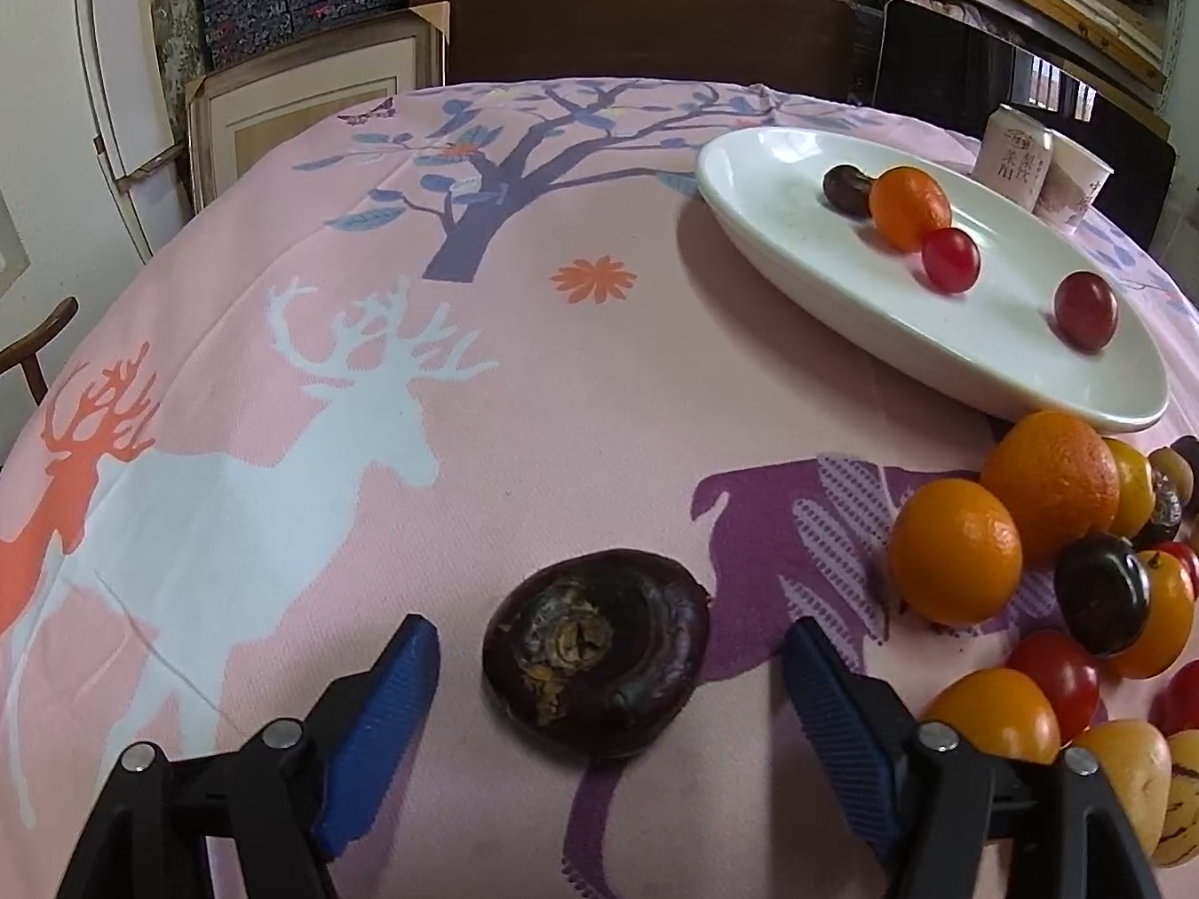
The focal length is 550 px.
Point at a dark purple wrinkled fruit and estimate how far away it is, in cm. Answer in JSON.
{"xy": [595, 648], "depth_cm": 9.7}
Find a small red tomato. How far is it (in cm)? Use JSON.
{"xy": [950, 251], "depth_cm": 19.1}
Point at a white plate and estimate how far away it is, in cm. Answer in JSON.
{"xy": [989, 348], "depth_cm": 18.3}
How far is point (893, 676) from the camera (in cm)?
11.4
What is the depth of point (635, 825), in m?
0.094
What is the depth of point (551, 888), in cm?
8.5
